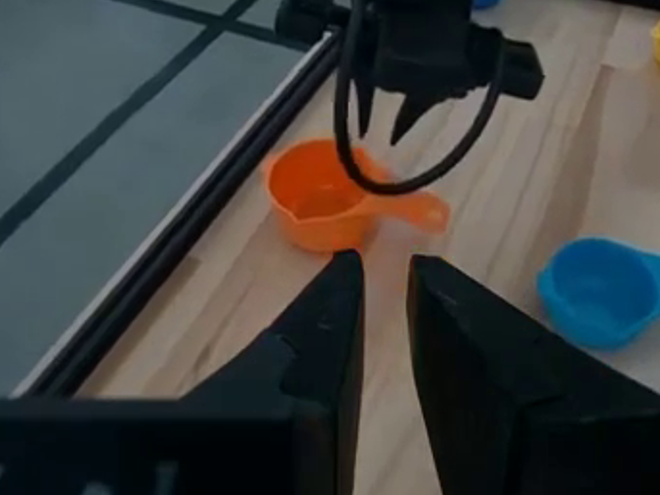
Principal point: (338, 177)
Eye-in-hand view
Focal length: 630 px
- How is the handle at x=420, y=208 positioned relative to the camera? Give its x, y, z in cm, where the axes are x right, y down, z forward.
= (6.2, 2.4, 46.6)
